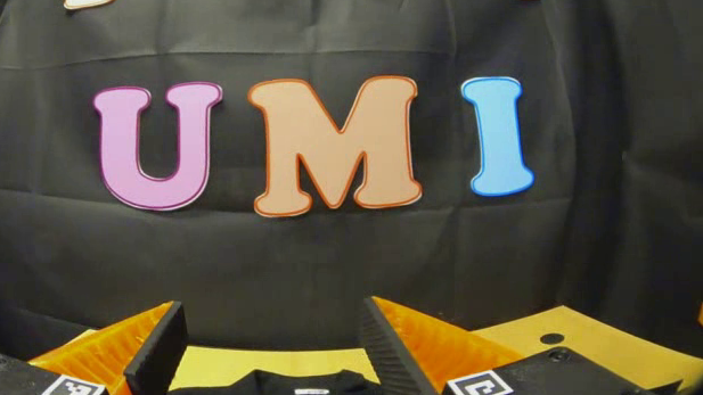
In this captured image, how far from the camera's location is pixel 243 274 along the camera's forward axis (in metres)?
0.674

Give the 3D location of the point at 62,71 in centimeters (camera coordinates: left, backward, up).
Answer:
(67.2, -59.2, 31.3)

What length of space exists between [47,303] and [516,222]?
1.083m

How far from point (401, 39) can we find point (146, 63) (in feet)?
1.822

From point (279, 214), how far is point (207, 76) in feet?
1.138

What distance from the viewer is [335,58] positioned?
0.668 metres

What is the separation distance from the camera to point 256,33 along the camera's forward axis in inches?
25.59

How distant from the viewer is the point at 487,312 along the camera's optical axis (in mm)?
738

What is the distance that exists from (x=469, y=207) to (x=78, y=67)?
942 mm

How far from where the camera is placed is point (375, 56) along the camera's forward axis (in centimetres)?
67.6

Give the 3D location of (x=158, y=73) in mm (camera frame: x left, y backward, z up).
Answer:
(398, -629, 287)

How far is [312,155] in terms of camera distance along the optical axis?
0.668m

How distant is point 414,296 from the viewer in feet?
2.382

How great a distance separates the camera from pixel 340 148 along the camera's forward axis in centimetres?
67.4

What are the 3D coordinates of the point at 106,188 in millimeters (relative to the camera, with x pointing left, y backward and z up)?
(502, -625, 1)

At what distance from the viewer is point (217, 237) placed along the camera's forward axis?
2.164ft

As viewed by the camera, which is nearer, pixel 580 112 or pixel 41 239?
pixel 41 239

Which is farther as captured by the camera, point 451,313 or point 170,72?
point 451,313

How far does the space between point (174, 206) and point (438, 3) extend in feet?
2.475

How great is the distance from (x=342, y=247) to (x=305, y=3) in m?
0.580
